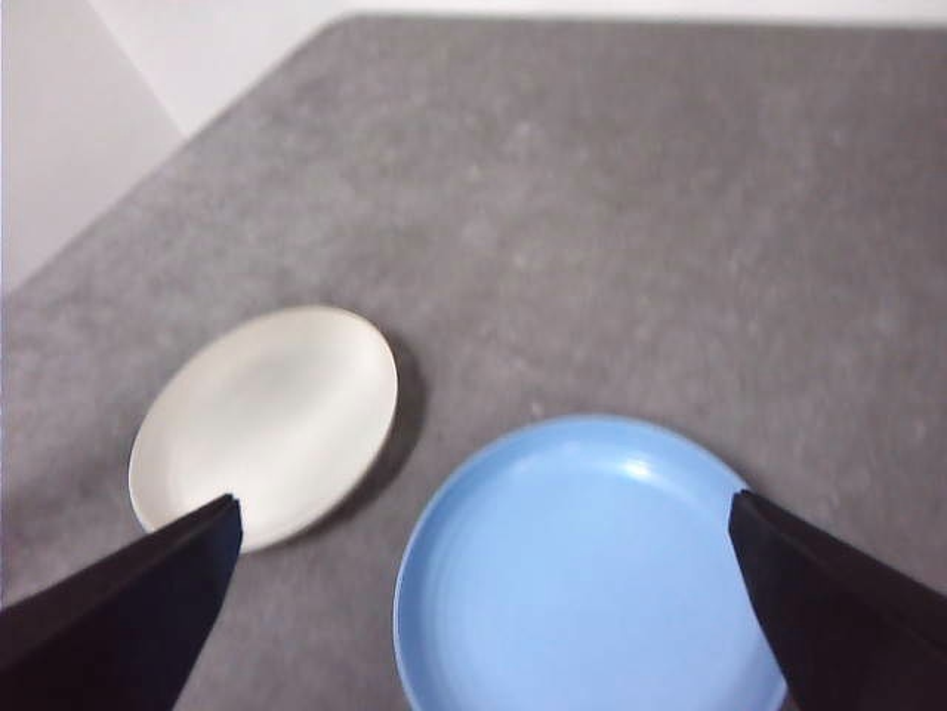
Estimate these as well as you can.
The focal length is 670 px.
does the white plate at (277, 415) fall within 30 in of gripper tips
Yes
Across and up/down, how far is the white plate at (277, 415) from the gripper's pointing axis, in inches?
Left by 6.1 in and down by 5.9 in
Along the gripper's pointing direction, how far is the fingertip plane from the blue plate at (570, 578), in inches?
7.4 in
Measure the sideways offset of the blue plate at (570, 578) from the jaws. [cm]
Right by 4.5 cm
